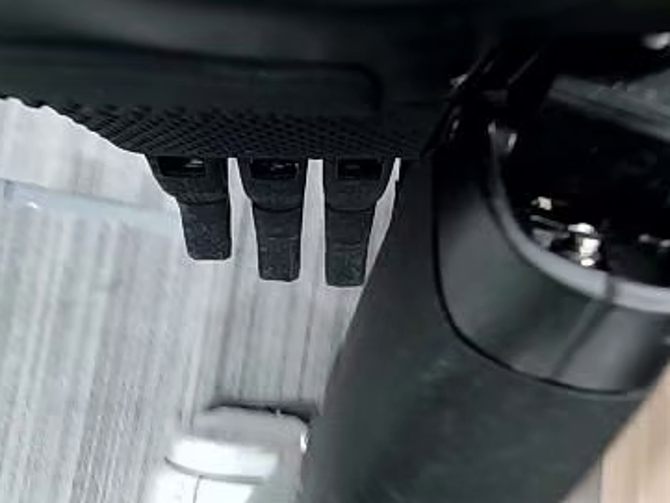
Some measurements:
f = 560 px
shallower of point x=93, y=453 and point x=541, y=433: point x=541, y=433
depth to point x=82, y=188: 25.1in
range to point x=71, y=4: 2.0in
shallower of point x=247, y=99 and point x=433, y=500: point x=247, y=99
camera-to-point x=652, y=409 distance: 26.7in
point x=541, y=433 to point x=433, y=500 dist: 0.9in
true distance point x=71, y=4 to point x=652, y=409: 30.4in
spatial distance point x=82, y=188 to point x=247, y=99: 25.2in
